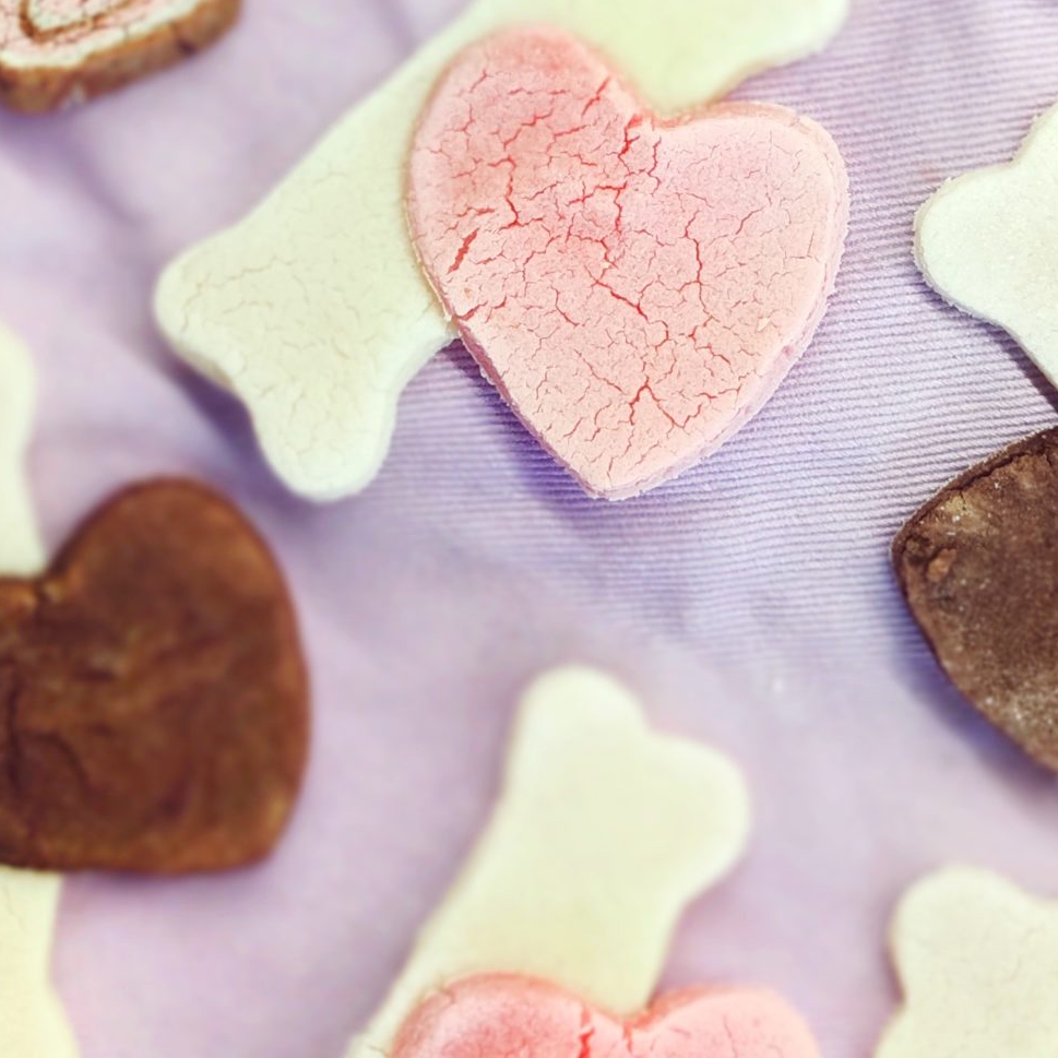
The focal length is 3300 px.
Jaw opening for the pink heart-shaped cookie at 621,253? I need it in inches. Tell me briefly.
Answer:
About 2.0 inches, judging by the image.
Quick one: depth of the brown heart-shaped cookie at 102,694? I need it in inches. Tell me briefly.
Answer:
15.3 inches from the camera.
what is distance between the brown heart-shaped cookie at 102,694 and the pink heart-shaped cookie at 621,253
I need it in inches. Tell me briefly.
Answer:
That's roughly 3.2 inches.
